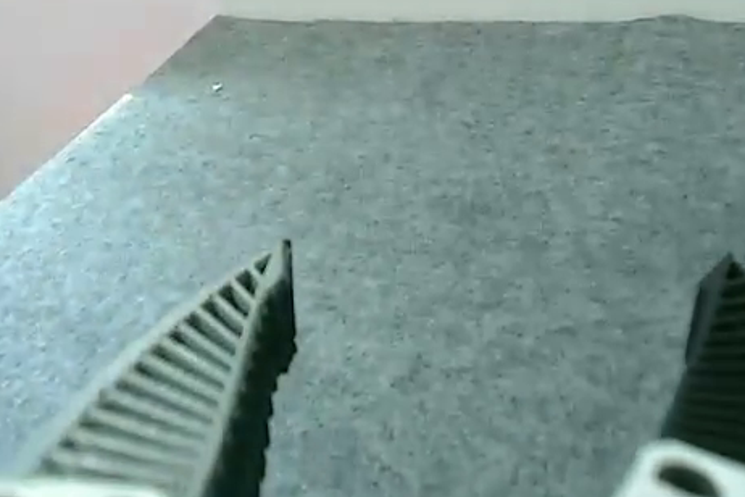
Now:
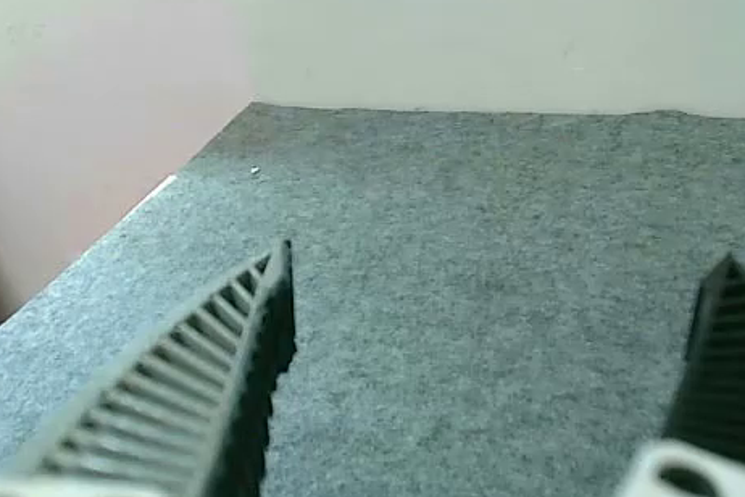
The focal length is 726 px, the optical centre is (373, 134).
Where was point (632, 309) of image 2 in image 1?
[637, 231]
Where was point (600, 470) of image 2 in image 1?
[601, 414]
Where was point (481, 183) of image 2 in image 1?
[466, 97]
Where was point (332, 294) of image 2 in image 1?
[300, 219]
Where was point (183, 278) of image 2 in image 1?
[134, 204]
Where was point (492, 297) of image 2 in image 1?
[478, 221]
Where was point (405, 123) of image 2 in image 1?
[383, 35]
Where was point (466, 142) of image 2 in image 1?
[451, 54]
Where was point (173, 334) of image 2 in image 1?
on the gripper
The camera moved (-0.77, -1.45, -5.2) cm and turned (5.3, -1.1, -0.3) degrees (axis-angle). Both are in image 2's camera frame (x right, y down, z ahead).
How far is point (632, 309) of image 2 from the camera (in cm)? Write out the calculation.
In image 1: (637, 231)
Lens distortion: small
With the camera's turn undone = (637, 231) rotated by (-5.3, 1.1, 0.3) degrees = (657, 303)
Disparity in x = 657 - 632 = 25 px
Pixels from centre = 657 - 373 = 284 px
Depth = (focal length * move right - pixels from centre * move ahead) / disparity = (726 * (-0.77) - 284 * (-5.2)) / 25 = (-559.02 - (-1476.8)) / 25 = 917.78 / 25 = 36.7 cm
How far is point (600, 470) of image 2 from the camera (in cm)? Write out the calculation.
In image 1: (601, 414)
Lens distortion: small
With the camera's turn undone = (601, 414) rotated by (-5.3, 1.1, 0.3) degrees = (625, 498)
Disparity in y = 498 - 470 = 28 px
Pixels from centre = 498 - 134 = 364 px
Depth = (focal length * move down - pixels from centre * move ahead) / disparity = (726 * (-1.45) - 364 * (-5.2)) / 28 = (-1052.7 - (-1892.8)) / 28 = 840.1 / 28 = 30.0 cm
